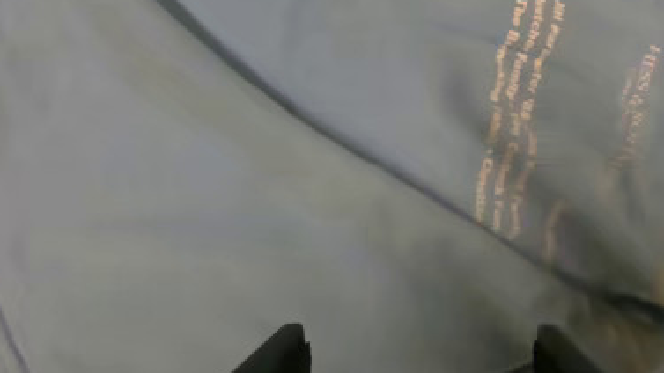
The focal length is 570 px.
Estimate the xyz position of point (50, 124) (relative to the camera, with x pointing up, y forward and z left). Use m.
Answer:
(0.022, 0.213, 0.096)

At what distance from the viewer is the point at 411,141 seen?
0.23 metres

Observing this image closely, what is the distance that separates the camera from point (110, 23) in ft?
0.68

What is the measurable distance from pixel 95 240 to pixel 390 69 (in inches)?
4.91

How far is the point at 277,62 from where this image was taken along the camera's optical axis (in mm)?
217

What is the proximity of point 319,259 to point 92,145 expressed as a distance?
9.2 centimetres

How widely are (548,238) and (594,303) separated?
1.62 inches

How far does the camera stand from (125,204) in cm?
22.2

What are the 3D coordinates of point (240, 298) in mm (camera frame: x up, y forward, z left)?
(-43, 234, 34)

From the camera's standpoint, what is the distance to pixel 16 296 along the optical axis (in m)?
0.23

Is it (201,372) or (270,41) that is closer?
(270,41)

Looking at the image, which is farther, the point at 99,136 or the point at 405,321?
the point at 405,321

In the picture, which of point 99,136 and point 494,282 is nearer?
point 99,136

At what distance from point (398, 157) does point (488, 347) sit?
0.10 m

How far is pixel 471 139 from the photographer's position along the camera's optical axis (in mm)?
231

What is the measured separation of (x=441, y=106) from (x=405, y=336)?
0.10 metres

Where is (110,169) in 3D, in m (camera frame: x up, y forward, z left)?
(0.006, 0.219, 0.078)

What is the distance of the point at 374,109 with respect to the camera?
225 mm

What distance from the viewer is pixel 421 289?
24.3 cm

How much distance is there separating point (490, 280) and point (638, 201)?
0.08m

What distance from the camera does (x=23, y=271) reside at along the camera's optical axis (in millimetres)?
223
